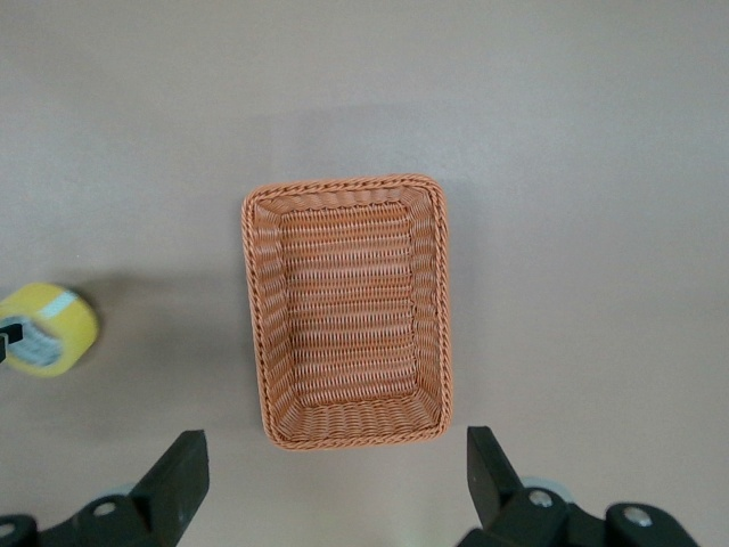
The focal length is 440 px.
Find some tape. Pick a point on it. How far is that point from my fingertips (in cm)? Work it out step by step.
Where the fingertips would meet: pixel (338, 435), depth ~ 16.4 cm
Tape: pixel (46, 329), depth ~ 53.4 cm
Forward = object depth - fingertip depth = 53.4 - 16.4 = 37.0 cm
Right of the fingertips ~ -38.2 cm
Down from the fingertips ~ 0.7 cm
Distance = sqrt(forward**2 + right**2 + down**2) = sqrt(37.0**2 + (-38.2)**2 + 0.7**2) = 53.2 cm
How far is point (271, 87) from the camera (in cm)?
55.0
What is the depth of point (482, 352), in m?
0.60
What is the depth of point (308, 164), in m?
0.56
